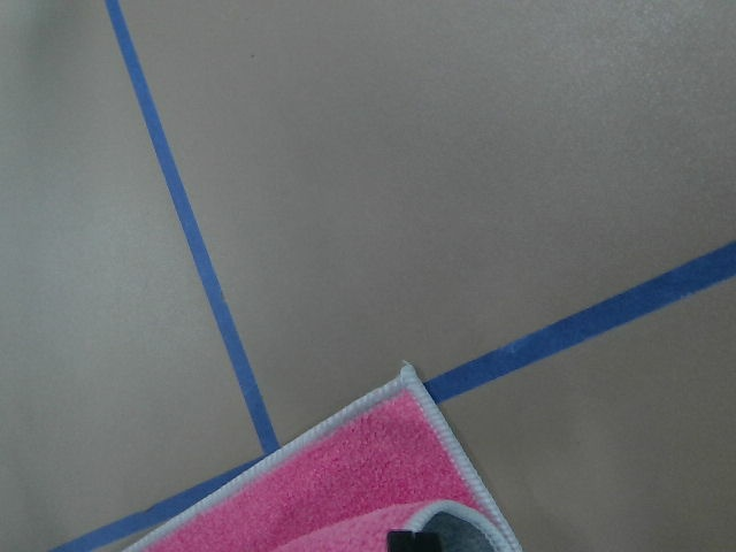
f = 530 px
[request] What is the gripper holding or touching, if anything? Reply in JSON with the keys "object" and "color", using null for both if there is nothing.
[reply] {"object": "cloth", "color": "pink"}
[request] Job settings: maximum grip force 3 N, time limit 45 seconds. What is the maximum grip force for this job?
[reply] 3 N
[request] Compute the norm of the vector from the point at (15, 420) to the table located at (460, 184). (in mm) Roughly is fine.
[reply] approx. 331 millimetres
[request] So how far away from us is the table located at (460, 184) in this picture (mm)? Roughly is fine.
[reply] approx. 217 millimetres
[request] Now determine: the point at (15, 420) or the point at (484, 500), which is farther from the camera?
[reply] the point at (15, 420)
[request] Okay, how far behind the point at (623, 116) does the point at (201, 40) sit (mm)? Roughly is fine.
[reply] approx. 98 millimetres
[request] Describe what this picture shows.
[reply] A pink cloth with a pale stitched edge lies partly folded on a grey-brown surface marked with strips of blue tape.
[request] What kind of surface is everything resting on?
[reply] A plain grey-brown flat surface
